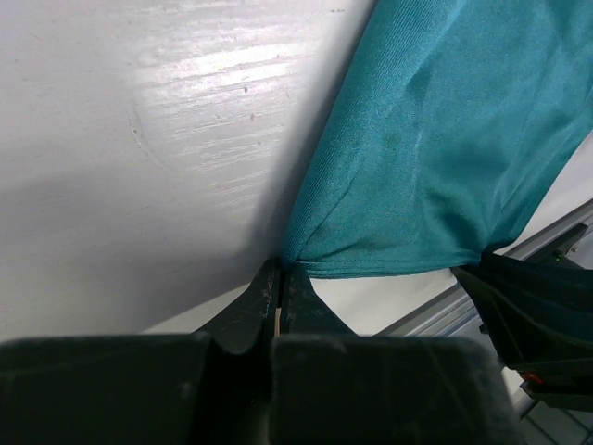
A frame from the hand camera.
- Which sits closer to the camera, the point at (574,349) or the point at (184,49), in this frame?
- The point at (184,49) is in front.
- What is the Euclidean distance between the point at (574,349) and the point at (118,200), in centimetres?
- Straight line: 23.2 cm.
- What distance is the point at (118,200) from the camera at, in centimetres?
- It's roughly 9.7 cm from the lens.
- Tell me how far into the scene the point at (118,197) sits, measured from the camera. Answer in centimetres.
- Around 9.6 cm.
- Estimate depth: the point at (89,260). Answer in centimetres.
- Maybe 10.2 cm.
